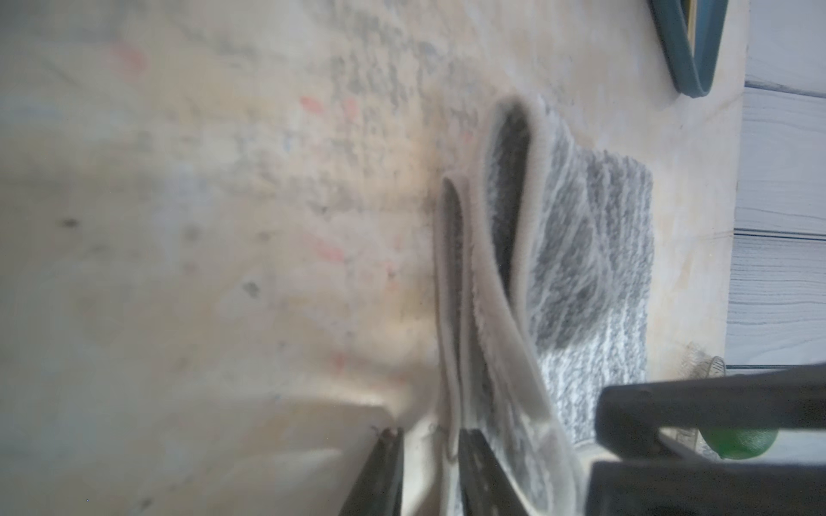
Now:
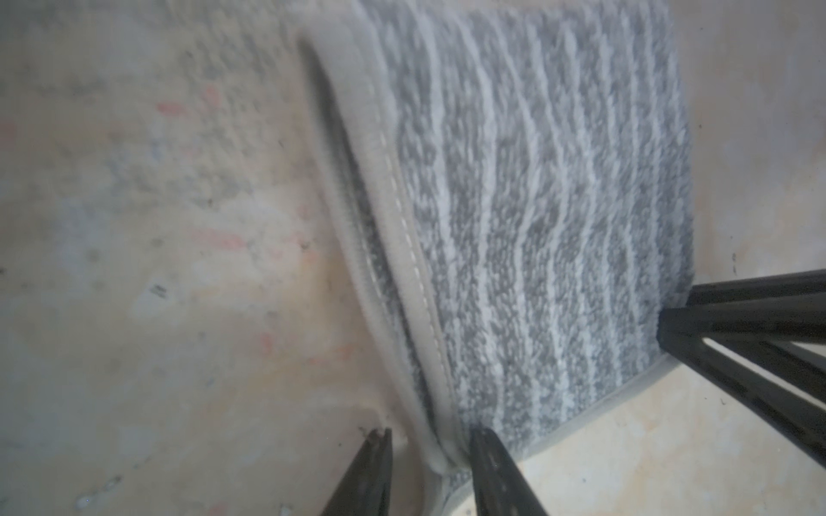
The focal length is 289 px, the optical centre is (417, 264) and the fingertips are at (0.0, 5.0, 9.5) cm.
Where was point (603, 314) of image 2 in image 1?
[586, 371]
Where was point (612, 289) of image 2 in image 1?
[594, 354]
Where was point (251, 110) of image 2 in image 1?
[380, 135]
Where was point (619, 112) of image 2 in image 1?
[626, 230]
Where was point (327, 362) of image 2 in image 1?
[383, 389]
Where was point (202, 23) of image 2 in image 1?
[360, 38]
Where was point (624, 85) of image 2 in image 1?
[631, 213]
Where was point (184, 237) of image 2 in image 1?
[291, 238]
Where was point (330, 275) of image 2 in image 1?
[404, 307]
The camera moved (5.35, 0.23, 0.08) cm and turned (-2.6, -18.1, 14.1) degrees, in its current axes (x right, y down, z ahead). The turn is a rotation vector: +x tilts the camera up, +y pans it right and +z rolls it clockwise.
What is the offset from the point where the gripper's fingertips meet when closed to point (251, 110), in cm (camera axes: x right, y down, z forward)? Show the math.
In image 1: (380, 135)
Lens distortion: small
Corrected for the turn = (380, 135) rotated by (2.6, 18.1, -14.1) degrees = (439, 122)
Shift in x = 439 - 251 = 188 px
Pixels from centre = 439 - 417 = 22 px
Depth = (focal length · move right - pixels from centre · move ahead) / shift = (289 · 5.35 - 22 · 0.08) / 188 = (1546.15 - 1.76) / 188 = 1544.39 / 188 = 8.2 cm
Right of the camera ≈ -4.7 cm
Down from the camera ≈ -4.1 cm
From the fingertips = (right, down, depth) - fingertips = (-4.7, -4.1, 8.2) - (0.0, 5.0, 9.5) = (-4.7, -9.1, -1.3) cm
If I closed now, would that point be between the fingertips? no
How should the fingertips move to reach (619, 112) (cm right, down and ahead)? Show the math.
In image 1: (626, 230)
Lens distortion: small
Corrected for the turn = (626, 230) rotated by (2.6, 18.1, -14.1) degrees = (792, 118)
Shift in x = 792 - 619 = 173 px
Pixels from centre = 792 - 417 = 375 px
Depth = (focal length · move right - pixels from centre · move ahead) / shift = (289 · 5.35 - 375 · 0.08) / 173 = (1546.15 - 30) / 173 = 1516.15 / 173 = 8.8 cm
Right of the camera ≈ 6.2 cm
Down from the camera ≈ -4.3 cm
From the fingertips = (right, down, depth) - fingertips = (6.2, -4.3, 8.8) - (0.0, 5.0, 9.5) = (6.2, -9.3, -0.7) cm
If I closed now, would that point be between the fingertips? no
